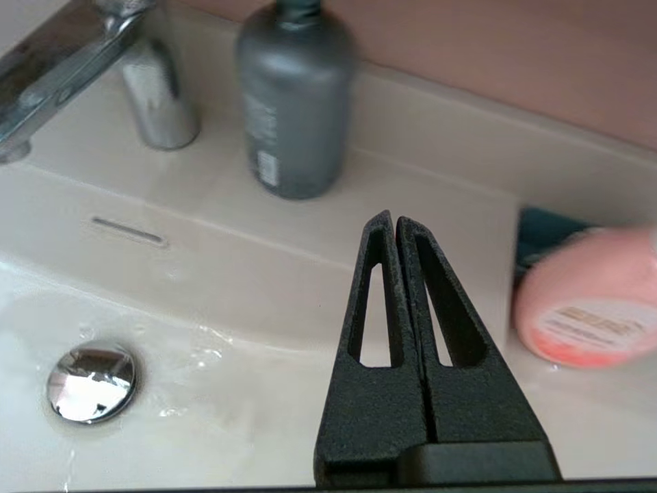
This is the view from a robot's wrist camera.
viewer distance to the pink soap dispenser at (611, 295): 26cm
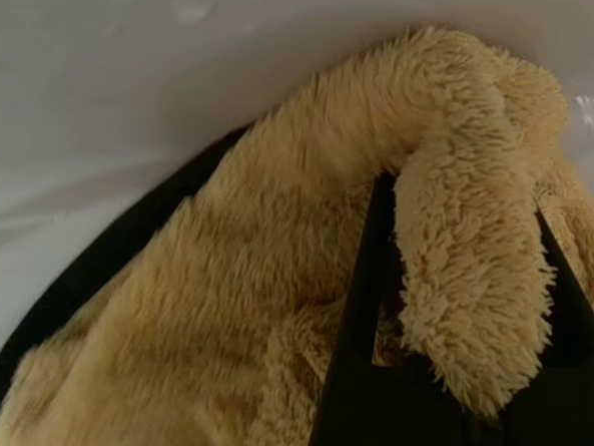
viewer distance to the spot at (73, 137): 16cm
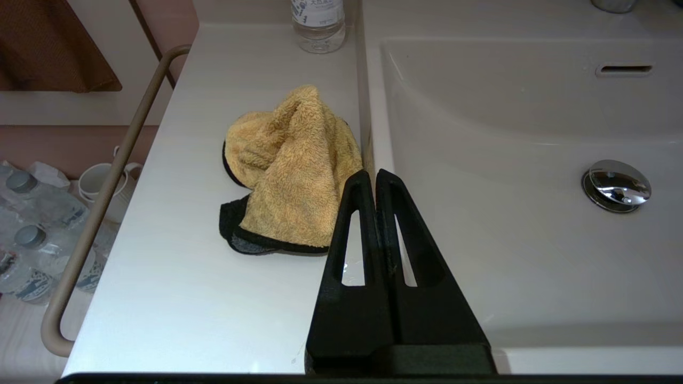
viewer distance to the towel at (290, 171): 27cm
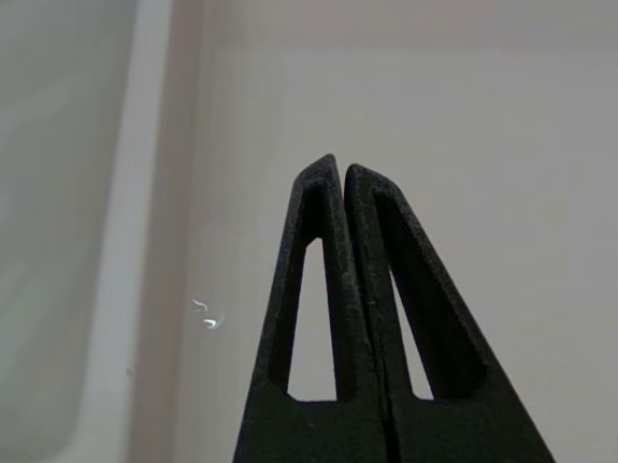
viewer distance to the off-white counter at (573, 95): 34cm
